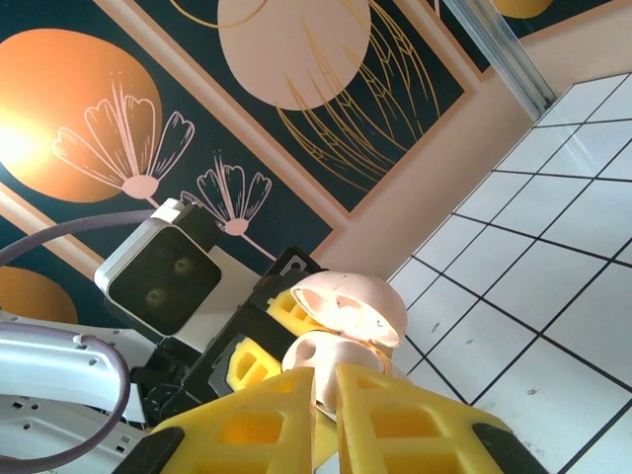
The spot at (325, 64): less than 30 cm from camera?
no
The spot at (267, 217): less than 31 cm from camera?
no
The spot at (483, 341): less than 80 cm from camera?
yes
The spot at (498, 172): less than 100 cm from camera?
yes
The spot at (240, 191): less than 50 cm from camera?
no
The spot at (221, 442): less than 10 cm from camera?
yes
